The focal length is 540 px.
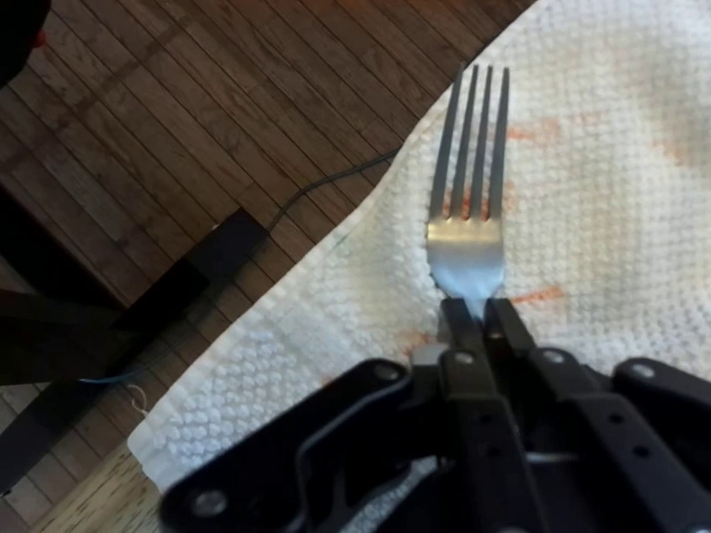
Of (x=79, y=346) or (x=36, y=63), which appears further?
(x=36, y=63)

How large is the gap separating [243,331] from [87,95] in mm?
1199

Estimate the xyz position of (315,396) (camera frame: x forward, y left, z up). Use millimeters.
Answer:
(112, 8, -27)

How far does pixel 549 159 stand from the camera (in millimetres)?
195

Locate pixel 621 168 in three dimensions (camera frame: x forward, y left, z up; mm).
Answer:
(193, -96, 36)

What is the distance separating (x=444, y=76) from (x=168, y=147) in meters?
0.62

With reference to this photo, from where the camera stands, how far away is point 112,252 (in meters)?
1.14

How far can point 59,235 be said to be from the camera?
1148 millimetres

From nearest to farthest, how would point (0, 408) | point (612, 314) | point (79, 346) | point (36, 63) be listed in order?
1. point (612, 314)
2. point (79, 346)
3. point (0, 408)
4. point (36, 63)

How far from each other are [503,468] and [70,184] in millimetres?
1260

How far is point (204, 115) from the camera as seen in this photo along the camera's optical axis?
1.19 metres

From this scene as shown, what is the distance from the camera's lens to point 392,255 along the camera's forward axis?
190 mm

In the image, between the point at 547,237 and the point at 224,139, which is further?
the point at 224,139

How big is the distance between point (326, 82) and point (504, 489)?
121.5cm

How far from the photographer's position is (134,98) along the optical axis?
119.4cm

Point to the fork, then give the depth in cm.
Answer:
[468, 255], 19.0 cm

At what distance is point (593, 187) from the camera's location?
0.19 meters

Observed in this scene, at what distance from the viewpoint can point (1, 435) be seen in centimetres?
100.7
